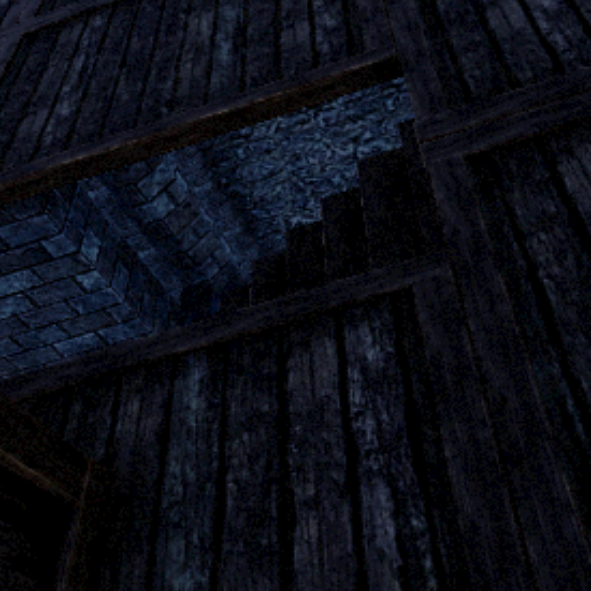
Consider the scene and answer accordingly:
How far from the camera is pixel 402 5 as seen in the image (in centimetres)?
390

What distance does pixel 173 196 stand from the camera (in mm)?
5319

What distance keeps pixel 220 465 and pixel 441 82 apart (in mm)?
2113

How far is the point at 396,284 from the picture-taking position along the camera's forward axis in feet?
8.54

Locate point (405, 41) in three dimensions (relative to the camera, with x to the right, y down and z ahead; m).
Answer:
(0.61, -1.40, 3.64)

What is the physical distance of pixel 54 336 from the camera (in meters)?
5.47

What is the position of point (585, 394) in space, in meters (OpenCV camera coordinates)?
(0.91, 0.31, 2.07)

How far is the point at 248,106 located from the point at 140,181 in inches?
59.1

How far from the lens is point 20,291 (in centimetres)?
508

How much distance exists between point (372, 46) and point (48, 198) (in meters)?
2.31

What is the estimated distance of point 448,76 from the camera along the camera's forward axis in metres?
3.36

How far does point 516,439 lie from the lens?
6.71 ft

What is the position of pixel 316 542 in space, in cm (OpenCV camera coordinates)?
(8, 74, 215)

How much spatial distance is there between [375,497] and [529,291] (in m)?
0.89

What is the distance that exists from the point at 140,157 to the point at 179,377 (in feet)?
5.89

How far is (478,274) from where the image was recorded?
2478mm

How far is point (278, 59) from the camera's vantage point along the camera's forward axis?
4.10 meters
